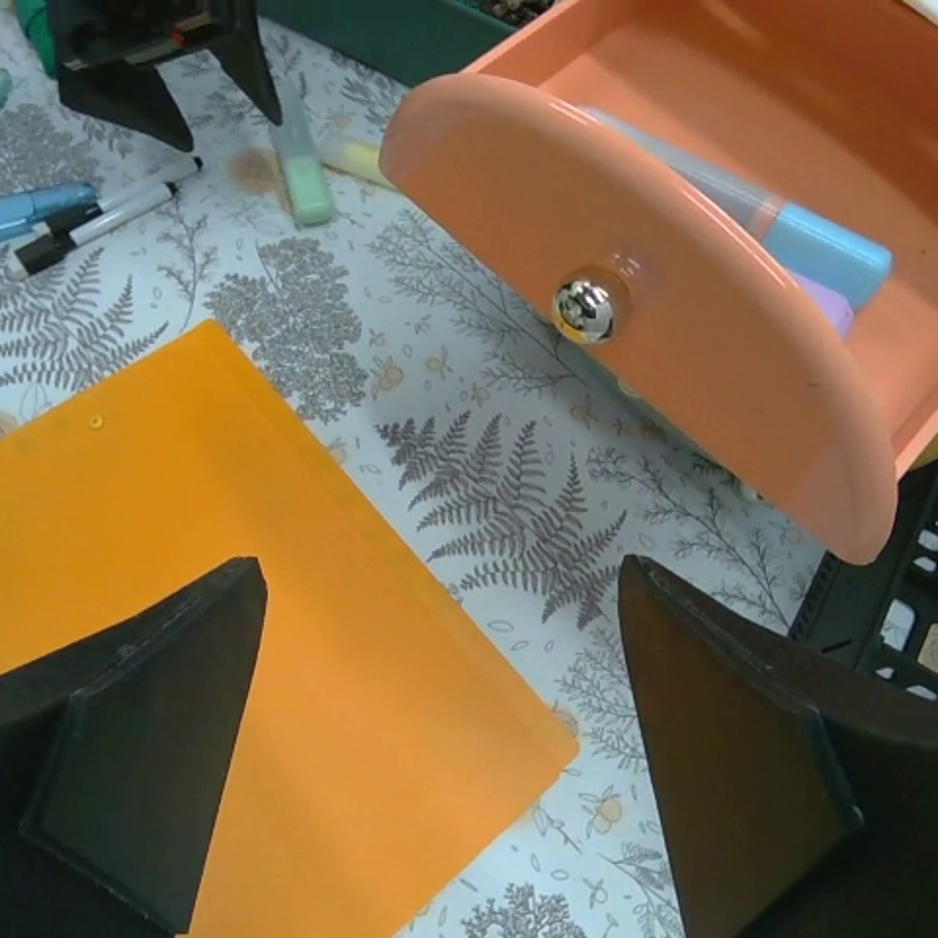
- Someone behind the camera is looking at the blue highlighter located at 811,245. Which way should they turn their head to see the orange folder located at 395,743, left or right?
a) right
b) left
- b
- Tapping the orange folder located at 395,743 on its right side as the camera sees it: will that move the orange folder located at 395,743 away from the blue highlighter located at 811,245?
a) no
b) yes
- b
- If this picture were rotated 90 degrees counterclockwise, which of the blue highlighter located at 811,245 or the orange folder located at 395,743 would be further left?
a) the blue highlighter
b) the orange folder
- a
- If a grayscale depth render shows close things white and distant things black, which would be whiter, the orange folder located at 395,743 or the blue highlighter located at 811,245?
a) the blue highlighter
b) the orange folder
- a
